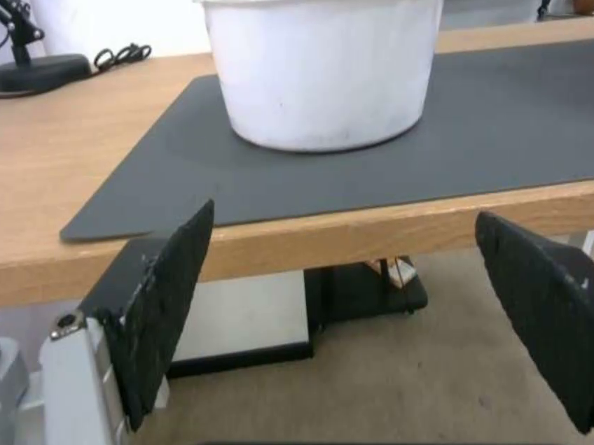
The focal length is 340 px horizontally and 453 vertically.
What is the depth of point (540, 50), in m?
0.544
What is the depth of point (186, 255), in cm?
10.9
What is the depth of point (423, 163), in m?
0.265
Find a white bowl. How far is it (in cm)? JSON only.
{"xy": [323, 61], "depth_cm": 24.3}
